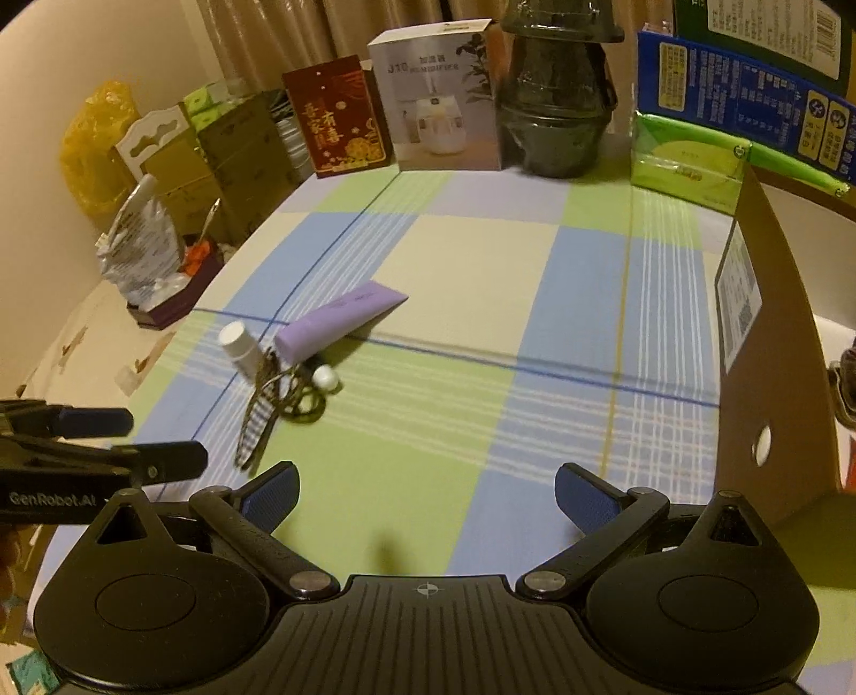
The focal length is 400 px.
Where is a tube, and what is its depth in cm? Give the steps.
Pixel: (331, 322)
Edges: (329, 302), (347, 333)
Apparent size = sqrt((347 - 329)^2 + (333 - 302)^2) = 36 px
Real size ≈ 2.7 cm
Depth = focal length * real size / apparent size = 400 * 2.7 / 36 = 30.0 cm
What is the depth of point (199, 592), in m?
0.048
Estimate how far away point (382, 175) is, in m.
0.471
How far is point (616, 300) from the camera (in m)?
0.283
